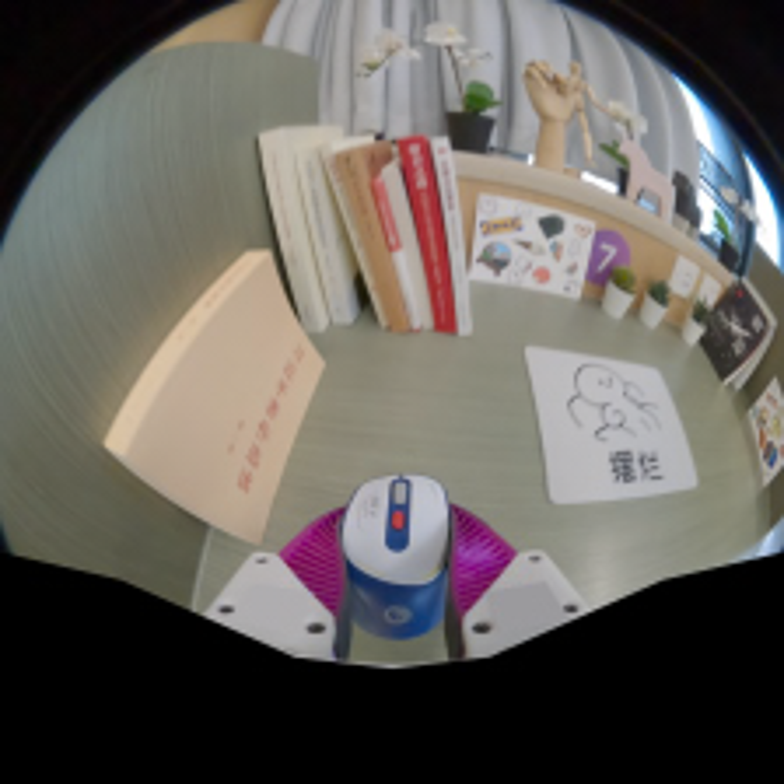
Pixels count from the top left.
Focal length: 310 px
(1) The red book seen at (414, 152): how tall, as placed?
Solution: About 22.9 centimetres
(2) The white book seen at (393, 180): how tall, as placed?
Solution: About 19.5 centimetres
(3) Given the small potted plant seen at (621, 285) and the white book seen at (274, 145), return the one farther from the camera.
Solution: The small potted plant
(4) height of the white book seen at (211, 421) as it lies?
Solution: About 14.5 centimetres
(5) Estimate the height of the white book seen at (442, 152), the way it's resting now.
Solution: About 22.2 centimetres
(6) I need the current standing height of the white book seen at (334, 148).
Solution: About 23.3 centimetres
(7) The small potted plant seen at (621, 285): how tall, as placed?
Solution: About 8.7 centimetres
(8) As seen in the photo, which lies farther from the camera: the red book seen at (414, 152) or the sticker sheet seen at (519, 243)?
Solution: The sticker sheet
